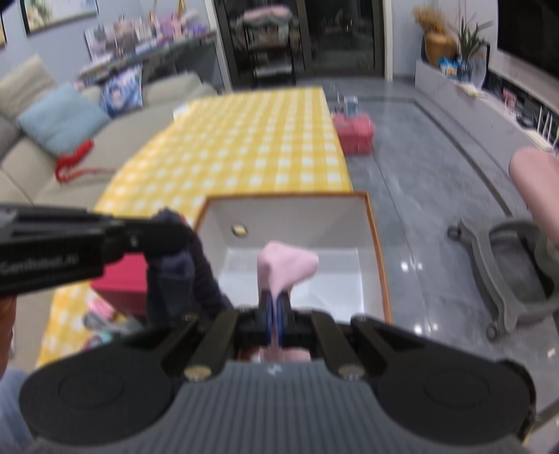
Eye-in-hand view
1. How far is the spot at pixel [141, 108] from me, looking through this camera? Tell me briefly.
That's 119.2 centimetres.
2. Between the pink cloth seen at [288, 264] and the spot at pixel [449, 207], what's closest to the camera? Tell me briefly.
The nearer one is the pink cloth seen at [288, 264].
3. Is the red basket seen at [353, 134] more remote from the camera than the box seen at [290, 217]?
yes
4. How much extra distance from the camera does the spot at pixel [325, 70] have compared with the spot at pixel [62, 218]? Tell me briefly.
I'd say 220.1 centimetres.
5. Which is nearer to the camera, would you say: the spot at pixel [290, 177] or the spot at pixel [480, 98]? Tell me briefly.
The spot at pixel [290, 177] is in front.
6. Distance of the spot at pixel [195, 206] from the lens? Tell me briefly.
Depth: 50.5 centimetres.
